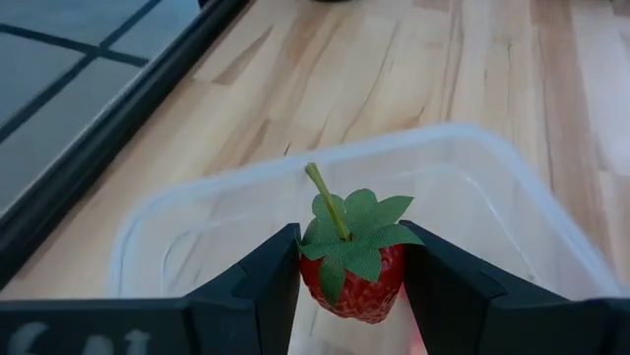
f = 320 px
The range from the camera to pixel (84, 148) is 23.2 centimeters.
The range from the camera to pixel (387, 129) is 26.0 centimeters.
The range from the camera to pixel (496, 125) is 26.3 centimeters.
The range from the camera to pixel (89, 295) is 19.0 centimeters.
